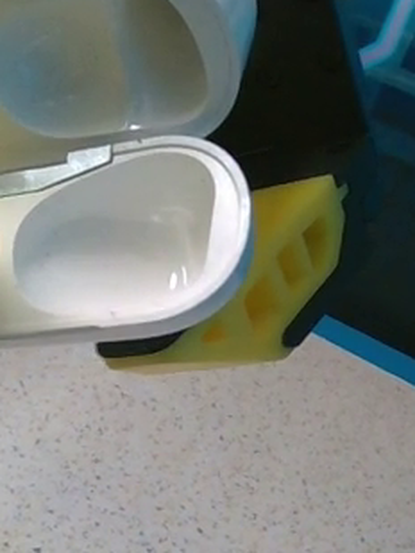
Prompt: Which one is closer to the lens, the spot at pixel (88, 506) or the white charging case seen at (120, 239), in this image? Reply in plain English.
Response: In the comparison between the spot at pixel (88, 506) and the white charging case seen at (120, 239), the closer to the camera is the white charging case seen at (120, 239).

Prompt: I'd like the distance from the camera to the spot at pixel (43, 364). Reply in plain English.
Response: The camera depth at the spot at pixel (43, 364) is 488 mm.

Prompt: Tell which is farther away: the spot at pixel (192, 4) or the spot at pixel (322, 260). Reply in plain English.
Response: Of the spot at pixel (192, 4) and the spot at pixel (322, 260), the one farther from the camera is the spot at pixel (322, 260).

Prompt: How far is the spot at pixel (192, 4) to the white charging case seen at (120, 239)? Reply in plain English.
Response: distance from the spot at pixel (192, 4) to the white charging case seen at (120, 239) is roughly 25 mm

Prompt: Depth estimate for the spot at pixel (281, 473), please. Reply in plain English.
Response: The distance from the camera to the spot at pixel (281, 473) is 472 mm.

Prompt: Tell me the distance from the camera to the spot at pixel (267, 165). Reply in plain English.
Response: In this image, the depth of the spot at pixel (267, 165) is roughly 167 mm.

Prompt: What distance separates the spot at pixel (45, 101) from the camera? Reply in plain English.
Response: The camera depth at the spot at pixel (45, 101) is 84 mm.

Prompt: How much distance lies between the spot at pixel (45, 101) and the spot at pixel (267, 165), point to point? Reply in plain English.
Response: The straight-line distance between the spot at pixel (45, 101) and the spot at pixel (267, 165) is 90 mm.

